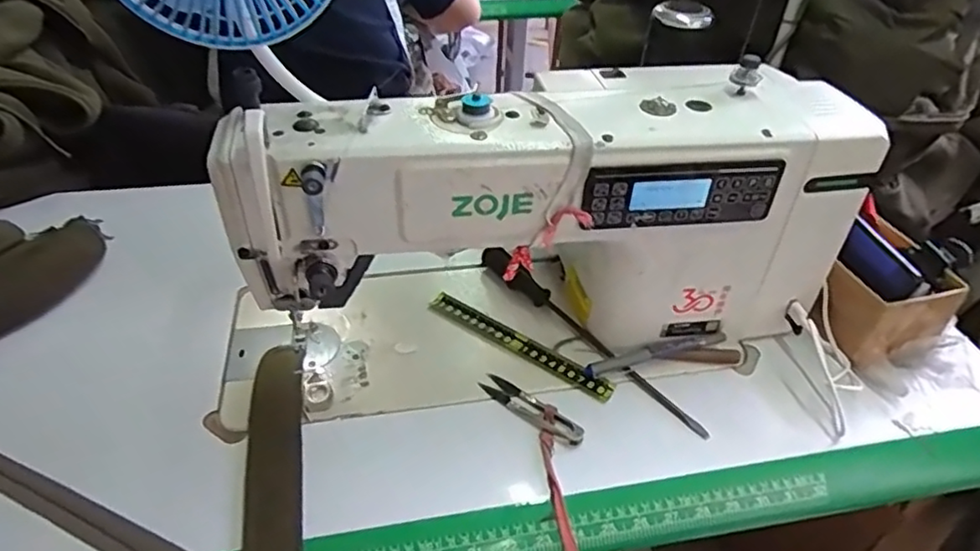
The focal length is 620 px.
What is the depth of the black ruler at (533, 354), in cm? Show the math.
Endpoints: (435, 297), (611, 395)
Actual span ≈ 19.0 cm
Span in pixels = √((611 - 435)² + (395 - 297)²) = 201 px
Depth = focal length × actual span / span in pixels = 620 × 19.0 / 201 = 58.6 cm
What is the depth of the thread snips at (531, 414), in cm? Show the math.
Endpoints: (480, 383), (581, 443)
Actual span ≈ 9.9 cm
Span in pixels = √((581 - 480)² + (443 - 383)²) = 117 px
Depth = focal length × actual span / span in pixels = 620 × 9.9 / 117 = 52.5 cm
